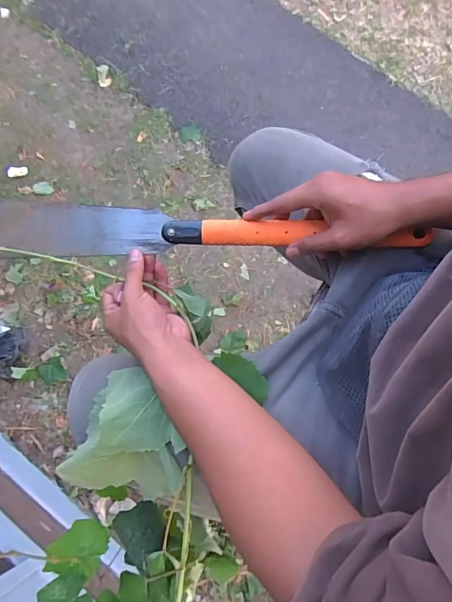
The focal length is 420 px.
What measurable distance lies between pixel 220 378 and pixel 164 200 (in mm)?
2240

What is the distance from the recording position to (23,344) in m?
2.35

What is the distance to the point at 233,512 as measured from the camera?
0.34 metres

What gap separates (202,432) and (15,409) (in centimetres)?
213.9

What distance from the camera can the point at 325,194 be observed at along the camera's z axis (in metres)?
0.43

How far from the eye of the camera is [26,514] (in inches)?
66.58

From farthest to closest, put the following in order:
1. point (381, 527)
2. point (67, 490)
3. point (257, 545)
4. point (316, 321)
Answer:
point (67, 490) > point (316, 321) > point (257, 545) > point (381, 527)

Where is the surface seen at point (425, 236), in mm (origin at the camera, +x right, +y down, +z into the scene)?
(231, -75, 461)

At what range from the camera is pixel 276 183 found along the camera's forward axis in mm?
546

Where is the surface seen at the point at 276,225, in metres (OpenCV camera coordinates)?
(0.060, -0.091, 0.484)

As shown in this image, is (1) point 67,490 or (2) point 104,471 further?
(1) point 67,490

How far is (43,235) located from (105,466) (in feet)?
0.93

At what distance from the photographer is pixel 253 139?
585 mm

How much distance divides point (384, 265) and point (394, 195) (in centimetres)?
9.2

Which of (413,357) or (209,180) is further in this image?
(209,180)

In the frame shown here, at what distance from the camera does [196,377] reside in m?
0.43

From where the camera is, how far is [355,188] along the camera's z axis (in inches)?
16.60

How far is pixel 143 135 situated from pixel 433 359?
273.4 cm

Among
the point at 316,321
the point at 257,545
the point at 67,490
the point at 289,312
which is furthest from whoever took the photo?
the point at 289,312

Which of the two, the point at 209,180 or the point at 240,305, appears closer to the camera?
the point at 240,305

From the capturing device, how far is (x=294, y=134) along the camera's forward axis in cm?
57.0

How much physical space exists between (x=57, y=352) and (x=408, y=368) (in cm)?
228.2

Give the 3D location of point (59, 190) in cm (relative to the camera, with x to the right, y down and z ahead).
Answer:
(-103.3, -70.5, 266.3)
